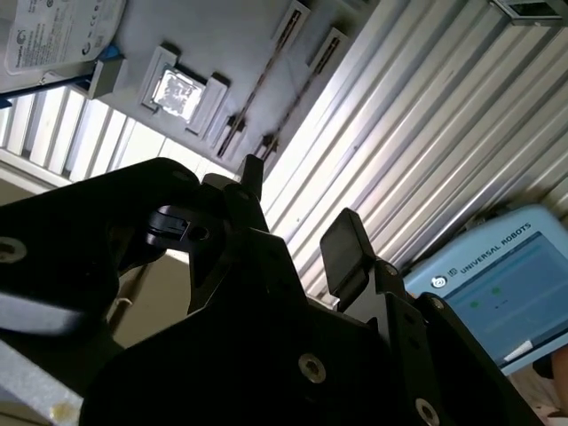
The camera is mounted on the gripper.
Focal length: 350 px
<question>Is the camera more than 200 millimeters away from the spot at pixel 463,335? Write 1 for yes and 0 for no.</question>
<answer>0</answer>
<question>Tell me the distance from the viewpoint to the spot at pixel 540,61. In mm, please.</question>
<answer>300 millimeters</answer>
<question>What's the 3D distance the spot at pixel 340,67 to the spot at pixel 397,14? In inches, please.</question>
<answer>2.3 inches</answer>
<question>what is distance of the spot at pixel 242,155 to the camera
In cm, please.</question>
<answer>34.0 centimeters</answer>
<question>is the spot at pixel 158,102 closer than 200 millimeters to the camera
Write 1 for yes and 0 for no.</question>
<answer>0</answer>
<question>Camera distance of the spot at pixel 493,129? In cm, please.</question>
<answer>33.1 centimeters</answer>
